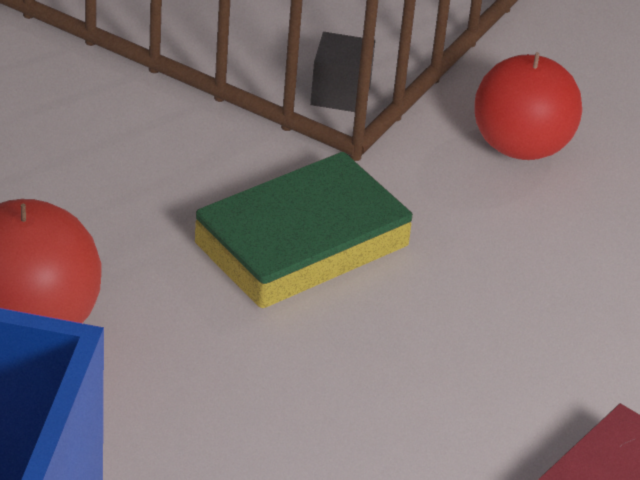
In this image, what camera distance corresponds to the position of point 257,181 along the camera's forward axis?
1.25 metres

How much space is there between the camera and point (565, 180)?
4.190 ft

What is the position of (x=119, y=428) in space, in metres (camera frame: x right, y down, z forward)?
(-0.104, 0.098, 1.093)

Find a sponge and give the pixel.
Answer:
[302,229]

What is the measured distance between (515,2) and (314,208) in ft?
0.93

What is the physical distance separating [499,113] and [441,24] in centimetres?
8.9

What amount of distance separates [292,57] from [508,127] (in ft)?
0.45

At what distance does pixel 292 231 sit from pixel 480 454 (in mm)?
176

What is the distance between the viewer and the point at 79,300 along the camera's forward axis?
3.612 feet

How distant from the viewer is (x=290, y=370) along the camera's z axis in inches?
44.69

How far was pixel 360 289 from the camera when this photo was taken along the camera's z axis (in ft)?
3.90

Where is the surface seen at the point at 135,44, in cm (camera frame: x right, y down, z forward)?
(-11.7, -12.4, 133.1)

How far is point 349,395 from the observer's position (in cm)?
112.4

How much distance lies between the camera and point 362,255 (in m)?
1.20

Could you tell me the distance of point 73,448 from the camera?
88.4 centimetres

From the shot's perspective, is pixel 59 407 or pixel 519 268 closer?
pixel 59 407

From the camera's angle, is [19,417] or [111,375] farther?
[111,375]

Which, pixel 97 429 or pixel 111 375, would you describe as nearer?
pixel 97 429
